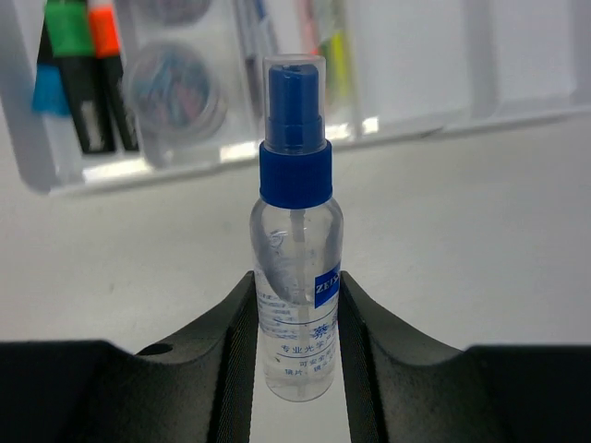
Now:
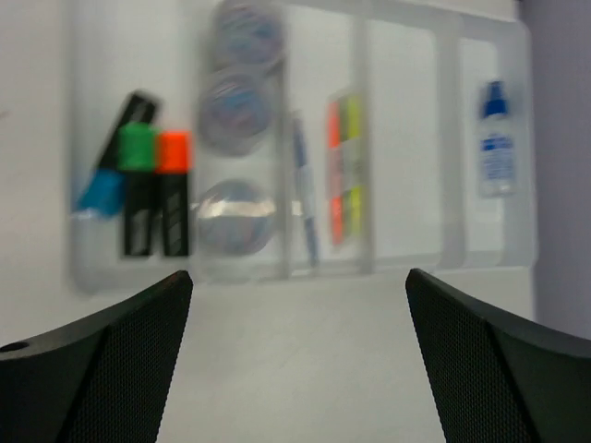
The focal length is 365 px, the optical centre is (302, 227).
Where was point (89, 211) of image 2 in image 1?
[45, 114]
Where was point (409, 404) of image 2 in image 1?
[439, 296]
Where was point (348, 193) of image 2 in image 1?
[326, 45]
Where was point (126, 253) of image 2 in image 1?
[84, 150]
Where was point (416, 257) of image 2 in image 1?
[431, 116]
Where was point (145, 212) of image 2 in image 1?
[91, 103]
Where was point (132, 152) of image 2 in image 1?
[61, 35]
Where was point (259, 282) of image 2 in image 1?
[235, 168]
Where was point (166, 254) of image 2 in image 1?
[126, 147]
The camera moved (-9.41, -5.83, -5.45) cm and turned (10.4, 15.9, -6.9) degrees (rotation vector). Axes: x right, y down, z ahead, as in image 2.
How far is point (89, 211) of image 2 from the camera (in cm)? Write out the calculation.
In image 1: (45, 114)
Lens distortion: small
Corrected for the turn = (45, 114) rotated by (-10.4, -15.9, 6.9) degrees = (-109, 120)
Shift in x = -109 - 89 = -198 px
Pixels from centre = -109 - 302 = -411 px
Depth = (focal length · move right - pixels from centre · move ahead) / shift = (365 · (-9.41) - (-411) · (-5.45)) / (-198) = (-3434.65 - 2239.95) / (-198) = -5674.6 / (-198) = 28.7 cm
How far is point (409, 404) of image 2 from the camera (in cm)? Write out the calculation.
In image 1: (439, 296)
Lens distortion: small
Corrected for the turn = (439, 296) rotated by (-10.4, -15.9, 6.9) degrees = (323, 372)
Shift in x = 323 - 409 = -86 px
Pixels from centre = 323 - 302 = 21 px
Depth = (focal length · move right - pixels from centre · move ahead) / shift = (365 · (-9.41) - 21 · (-5.45)) / (-86) = (-3434.65 - (-114.45)) / (-86) = -3320.2 / (-86) = 38.6 cm
